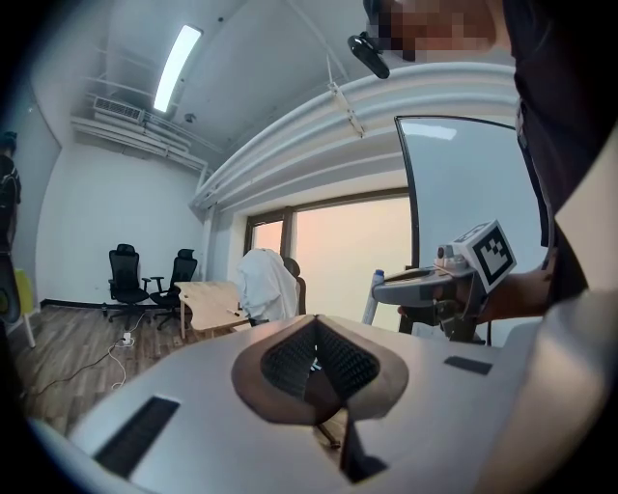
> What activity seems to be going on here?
Operating or demonstrating with handheld grippers
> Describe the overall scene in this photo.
This is a fisheye view of a room with white walls, wood-look flooring, exposed ceiling pipes and a long ceiling light. Office chairs and a light wooden table stand in the background, one seat having something white draped over it. A person stands close on the right beside a handheld device with a black-and-white patterned cube, and gripper jaws fill the foreground.
> How far does the wooden desk at (214, 295) lie from the point of view of this shot? Tell me briefly.
1.19 metres, roughly.
> Find the depth of the white-draped chair at (266, 283). Tell me briefly.
0.74 metres from the camera.
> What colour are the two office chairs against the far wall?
The two office chairs are black.
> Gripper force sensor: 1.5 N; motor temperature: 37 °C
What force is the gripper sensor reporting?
1.5 N
> Camera distance of the spot at pixel (211, 208)? Tell me briefly.
Estimated at 2.28 metres.
> What distance separates the marker at (374, 295) from the camera? Tell me briefly.
About 0.18 metres.
